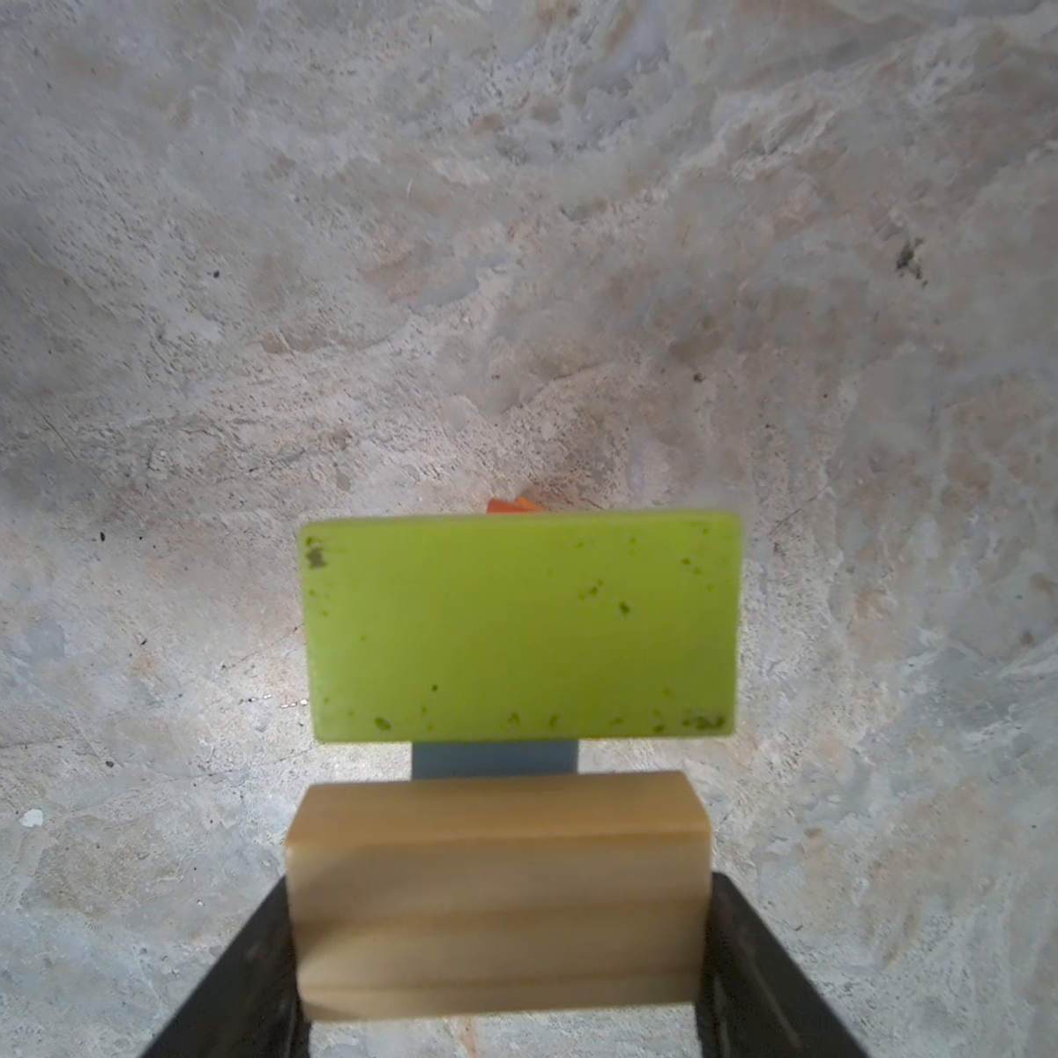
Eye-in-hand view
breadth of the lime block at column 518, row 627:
2.9 cm.
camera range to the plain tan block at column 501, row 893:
8.2 cm.
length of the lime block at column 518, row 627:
5.9 cm.
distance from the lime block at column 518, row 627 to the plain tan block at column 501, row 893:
3.4 cm.
